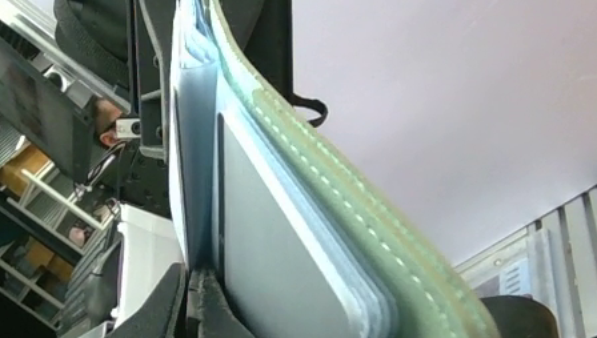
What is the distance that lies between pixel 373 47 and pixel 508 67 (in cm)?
13.7

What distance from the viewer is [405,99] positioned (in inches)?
26.57

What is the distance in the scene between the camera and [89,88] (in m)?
0.727

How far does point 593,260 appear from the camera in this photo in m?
0.606

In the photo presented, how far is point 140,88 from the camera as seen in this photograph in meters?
0.238

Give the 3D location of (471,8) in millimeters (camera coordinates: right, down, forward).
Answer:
(167, -157, 604)

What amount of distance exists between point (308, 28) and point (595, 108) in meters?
0.304

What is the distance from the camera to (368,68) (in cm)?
66.4

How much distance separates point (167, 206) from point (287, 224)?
11.95 inches

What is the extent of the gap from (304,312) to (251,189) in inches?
1.00

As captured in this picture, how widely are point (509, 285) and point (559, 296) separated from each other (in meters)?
0.075

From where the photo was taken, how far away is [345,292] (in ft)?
0.256

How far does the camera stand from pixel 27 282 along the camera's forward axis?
4.271 meters

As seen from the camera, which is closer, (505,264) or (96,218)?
(505,264)

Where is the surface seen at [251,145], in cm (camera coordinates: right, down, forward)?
(-0.9, -0.4, 10.3)

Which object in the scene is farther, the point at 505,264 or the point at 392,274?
the point at 505,264

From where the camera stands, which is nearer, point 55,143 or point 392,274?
point 392,274

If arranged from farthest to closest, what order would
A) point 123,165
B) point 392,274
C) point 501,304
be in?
point 501,304 > point 123,165 > point 392,274

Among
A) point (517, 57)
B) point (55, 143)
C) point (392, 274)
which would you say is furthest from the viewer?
point (55, 143)

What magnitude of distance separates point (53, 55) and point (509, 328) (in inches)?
24.13

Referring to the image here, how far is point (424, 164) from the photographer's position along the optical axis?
71.8 centimetres

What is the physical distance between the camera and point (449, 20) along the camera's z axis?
0.616m

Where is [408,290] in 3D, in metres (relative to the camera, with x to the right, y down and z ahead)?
(0.014, 0.016, 0.076)
